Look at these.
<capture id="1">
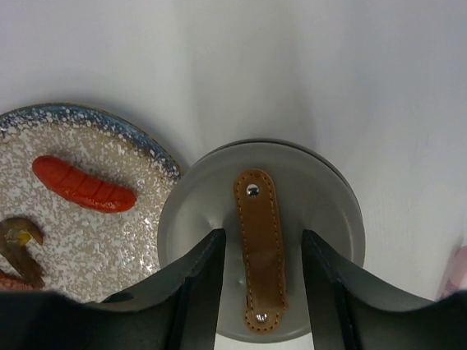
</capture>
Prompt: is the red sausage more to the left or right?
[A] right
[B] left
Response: B

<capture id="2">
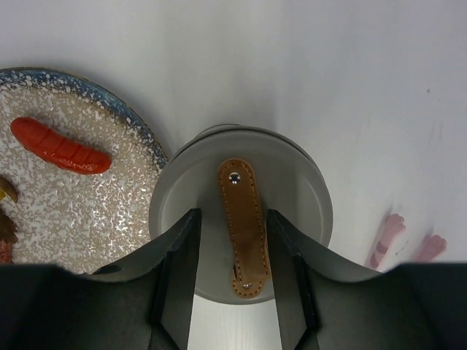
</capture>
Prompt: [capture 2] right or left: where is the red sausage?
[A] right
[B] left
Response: B

